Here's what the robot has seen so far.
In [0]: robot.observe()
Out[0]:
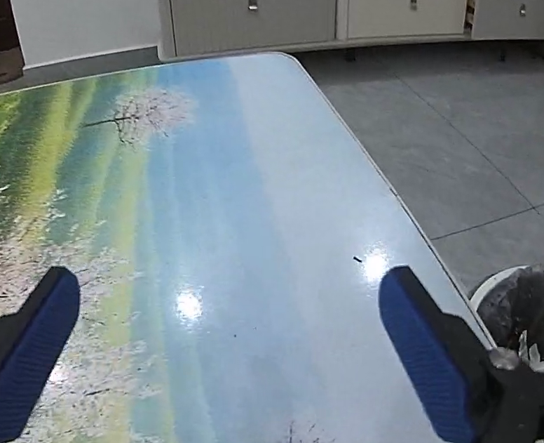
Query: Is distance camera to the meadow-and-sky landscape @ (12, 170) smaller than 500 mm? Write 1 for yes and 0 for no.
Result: 1
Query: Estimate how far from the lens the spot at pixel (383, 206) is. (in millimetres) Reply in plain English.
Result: Estimated at 317 mm.
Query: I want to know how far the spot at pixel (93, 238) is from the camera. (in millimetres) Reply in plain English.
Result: I'd say 293 mm.
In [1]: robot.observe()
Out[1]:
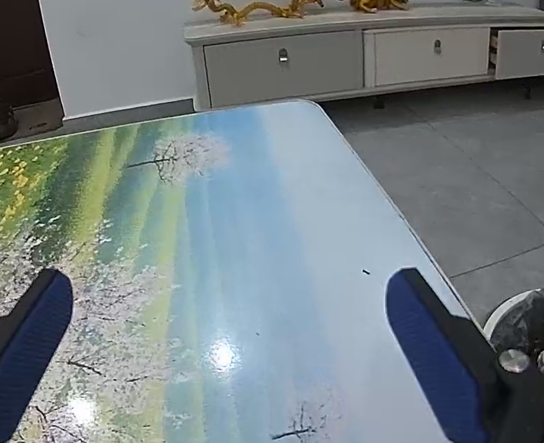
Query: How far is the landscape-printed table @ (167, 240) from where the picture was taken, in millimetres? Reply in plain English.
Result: About 366 mm.
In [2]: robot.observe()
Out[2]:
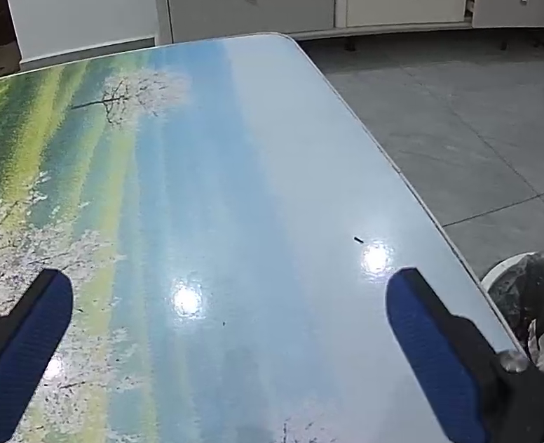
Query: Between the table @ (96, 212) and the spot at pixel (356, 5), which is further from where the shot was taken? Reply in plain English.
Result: The spot at pixel (356, 5).
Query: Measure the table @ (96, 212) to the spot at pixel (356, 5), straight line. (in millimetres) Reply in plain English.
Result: Around 1414 mm, point to point.
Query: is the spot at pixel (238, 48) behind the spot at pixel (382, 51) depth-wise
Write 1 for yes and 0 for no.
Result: 0
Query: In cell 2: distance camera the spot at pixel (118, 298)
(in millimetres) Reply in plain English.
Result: Somewhere near 226 mm.
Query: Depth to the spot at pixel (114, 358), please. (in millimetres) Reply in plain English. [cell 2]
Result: Estimated at 199 mm.
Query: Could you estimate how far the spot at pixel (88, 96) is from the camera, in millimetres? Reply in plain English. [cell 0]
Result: 459 mm or so.
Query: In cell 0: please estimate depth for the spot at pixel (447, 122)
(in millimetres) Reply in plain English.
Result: Approximately 1300 mm.
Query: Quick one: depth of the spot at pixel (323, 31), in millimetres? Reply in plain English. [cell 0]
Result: 1431 mm or so.
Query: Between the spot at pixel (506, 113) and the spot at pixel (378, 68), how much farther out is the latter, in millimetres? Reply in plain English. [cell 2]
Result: Around 228 mm, I think.
